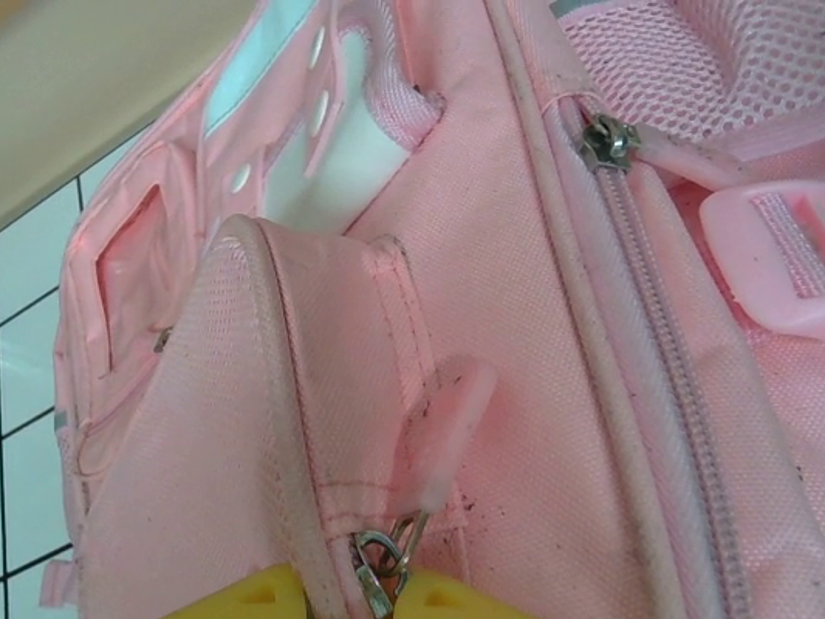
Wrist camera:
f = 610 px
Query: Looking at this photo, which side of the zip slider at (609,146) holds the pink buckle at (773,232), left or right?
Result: right
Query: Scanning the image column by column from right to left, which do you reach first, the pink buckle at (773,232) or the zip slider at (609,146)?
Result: the pink buckle
